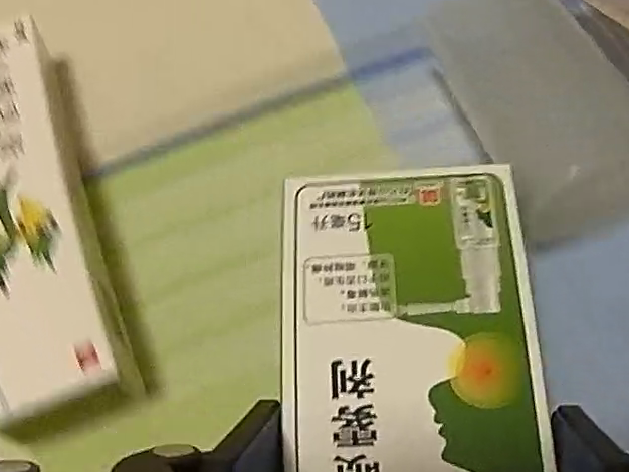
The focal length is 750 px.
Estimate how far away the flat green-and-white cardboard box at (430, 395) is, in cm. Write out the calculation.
Physical span ≈ 5.2 cm
Endpoints: (283, 401), (545, 391)
Apparent span = √((545 − 283)² + (401 − 391)²) = 262 px
Depth = focal length × physical span / apparent span = 750 × 5.2 / 262 = 14.9 cm
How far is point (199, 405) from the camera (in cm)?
18.0
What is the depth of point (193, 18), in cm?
23.8
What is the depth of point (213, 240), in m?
0.201
